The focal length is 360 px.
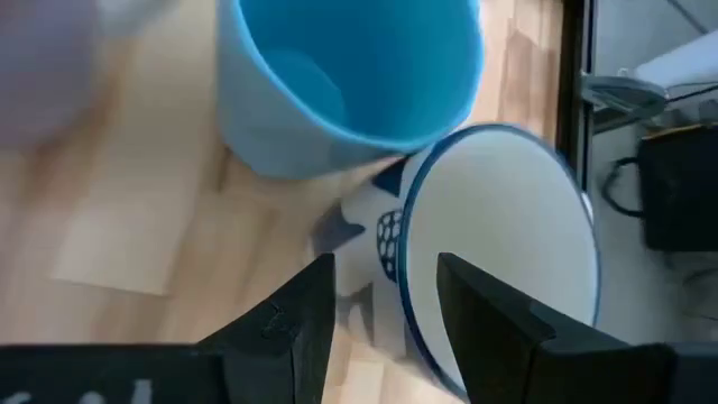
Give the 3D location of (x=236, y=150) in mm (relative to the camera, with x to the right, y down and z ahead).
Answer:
(-57, -25, 171)

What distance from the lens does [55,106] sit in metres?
0.148

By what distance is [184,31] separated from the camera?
0.581ft

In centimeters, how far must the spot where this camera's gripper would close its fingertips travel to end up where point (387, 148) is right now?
3.5

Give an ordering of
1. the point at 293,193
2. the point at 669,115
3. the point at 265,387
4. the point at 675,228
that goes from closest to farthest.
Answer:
the point at 265,387 < the point at 293,193 < the point at 675,228 < the point at 669,115

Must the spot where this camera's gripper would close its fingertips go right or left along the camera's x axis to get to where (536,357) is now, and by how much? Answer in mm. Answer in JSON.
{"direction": "right", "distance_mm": 19}

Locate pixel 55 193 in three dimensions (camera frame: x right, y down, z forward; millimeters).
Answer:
(-122, -4, 146)

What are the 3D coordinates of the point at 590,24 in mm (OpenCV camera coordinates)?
(207, -159, 318)

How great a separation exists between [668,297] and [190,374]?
2.513 metres

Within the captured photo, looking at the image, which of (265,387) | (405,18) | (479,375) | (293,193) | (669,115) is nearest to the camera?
(265,387)

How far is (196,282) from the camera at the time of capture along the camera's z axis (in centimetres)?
16.7

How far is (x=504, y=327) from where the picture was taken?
0.227ft

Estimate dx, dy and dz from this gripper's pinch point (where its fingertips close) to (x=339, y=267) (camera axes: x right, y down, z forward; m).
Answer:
(-0.016, 0.003, 0.013)

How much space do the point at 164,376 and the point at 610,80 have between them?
0.363 m

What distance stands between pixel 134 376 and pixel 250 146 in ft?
0.400

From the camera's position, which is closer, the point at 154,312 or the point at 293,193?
the point at 154,312

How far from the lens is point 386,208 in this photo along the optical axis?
4.13 inches

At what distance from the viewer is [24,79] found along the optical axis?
14.2cm

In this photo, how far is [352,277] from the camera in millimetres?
113

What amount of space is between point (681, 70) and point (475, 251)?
251.6 cm

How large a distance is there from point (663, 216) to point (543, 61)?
1.913m

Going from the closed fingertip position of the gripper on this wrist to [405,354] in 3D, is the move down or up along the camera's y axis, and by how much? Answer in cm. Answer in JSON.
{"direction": "down", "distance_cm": 2.3}

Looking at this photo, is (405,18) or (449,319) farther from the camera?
(405,18)

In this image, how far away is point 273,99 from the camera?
10.1 cm

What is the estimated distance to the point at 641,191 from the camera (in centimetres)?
180.9

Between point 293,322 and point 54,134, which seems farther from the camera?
point 54,134

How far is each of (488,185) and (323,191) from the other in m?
0.097
